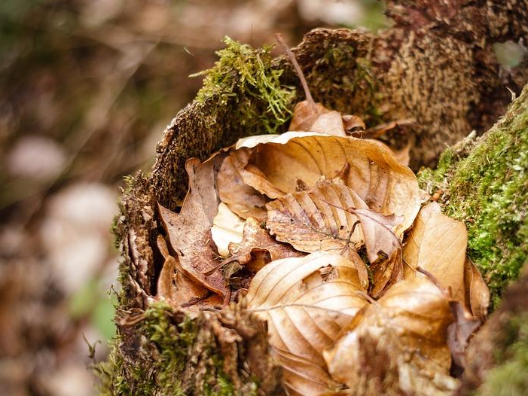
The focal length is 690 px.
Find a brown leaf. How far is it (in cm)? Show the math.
Location: (335, 163)
Opposite edges: (250, 156), (418, 190)
Span in pixels = sqrt((418 - 250)^2 + (190 - 156)^2) = 171 px
Physical span ≈ 7.1 cm
Depth = focal length * physical span / span in pixels = 690 * 7.1 / 171 = 28.6 cm
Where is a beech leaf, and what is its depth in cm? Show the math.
Location: (196, 226)
Opposite edges: (195, 159), (198, 283)
Span in pixels = sqrt((198 - 195)^2 + (283 - 159)^2) = 124 px
Physical span ≈ 4.8 cm
Depth = focal length * physical span / span in pixels = 690 * 4.8 / 124 = 26.7 cm
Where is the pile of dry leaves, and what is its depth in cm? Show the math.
Location: (325, 255)
Opposite edges: (187, 168), (465, 345)
Span in pixels = sqrt((465 - 187)^2 + (345 - 168)^2) = 330 px
Physical span ≈ 12.3 cm
Depth = focal length * physical span / span in pixels = 690 * 12.3 / 330 = 25.7 cm
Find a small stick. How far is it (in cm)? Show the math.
Location: (297, 69)
Opposite edges: (277, 32), (314, 105)
Span in pixels = sqrt((314 - 277)^2 + (105 - 32)^2) = 82 px
Physical span ≈ 3.7 cm
Depth = focal length * physical span / span in pixels = 690 * 3.7 / 82 = 31.1 cm
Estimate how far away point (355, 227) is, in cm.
27.0
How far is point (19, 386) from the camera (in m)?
0.437
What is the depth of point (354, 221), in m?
0.273
